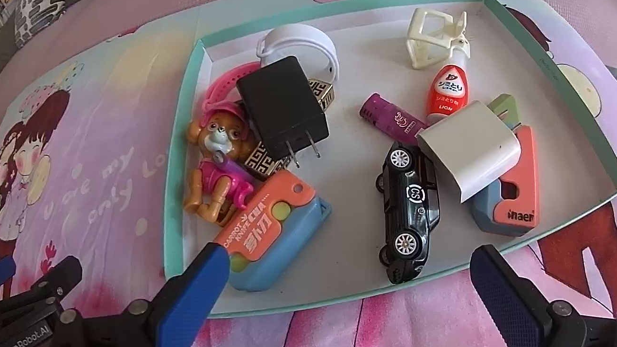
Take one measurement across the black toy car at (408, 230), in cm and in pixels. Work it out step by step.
Real size ≈ 6.8 cm
Edge pixels: (405, 143), (411, 280)
Size in the image = √((411 − 405)² + (280 − 143)²) = 137 px
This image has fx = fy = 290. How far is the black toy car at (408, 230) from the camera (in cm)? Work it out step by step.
Depth = focal length × real size / size in the image = 290 × 6.8 / 137 = 14.4 cm
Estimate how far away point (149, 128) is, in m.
0.217
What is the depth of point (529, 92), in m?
0.202
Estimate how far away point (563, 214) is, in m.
0.151
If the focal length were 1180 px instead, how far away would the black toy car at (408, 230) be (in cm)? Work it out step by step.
Depth = focal length × real size / size in the image = 1180 × 6.8 / 137 = 58.6 cm
